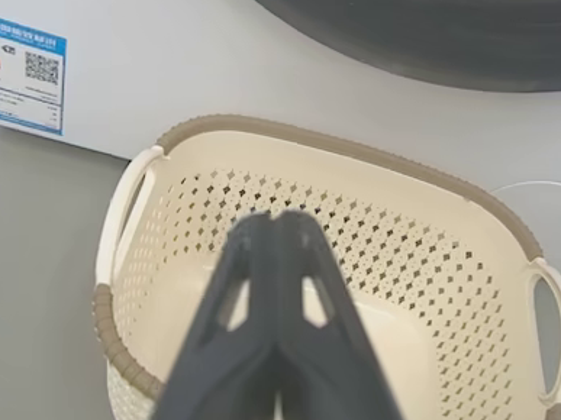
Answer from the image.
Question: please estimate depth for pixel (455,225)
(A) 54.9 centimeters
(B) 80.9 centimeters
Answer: (A) 54.9 centimeters

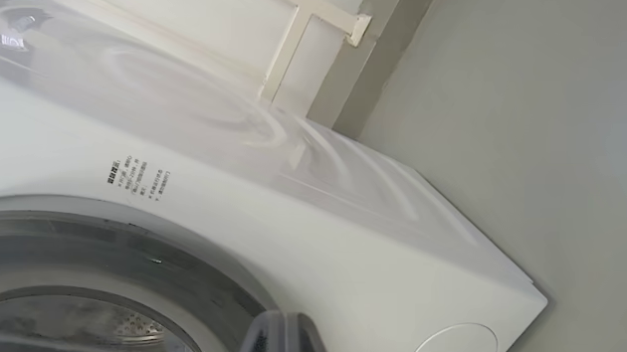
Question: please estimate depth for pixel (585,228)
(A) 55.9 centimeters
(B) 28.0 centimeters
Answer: (A) 55.9 centimeters

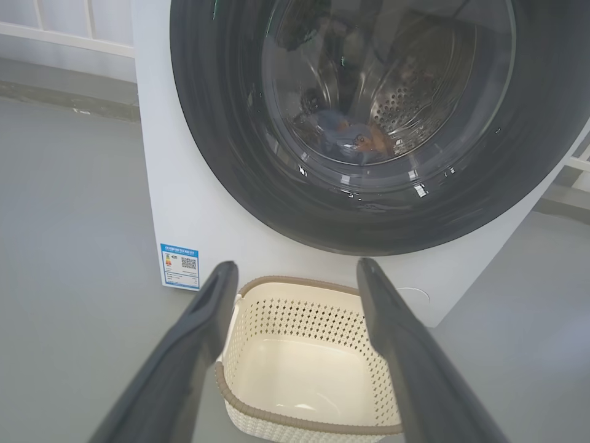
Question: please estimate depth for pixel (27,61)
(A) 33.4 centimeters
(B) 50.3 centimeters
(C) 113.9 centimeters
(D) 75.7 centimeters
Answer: (C) 113.9 centimeters

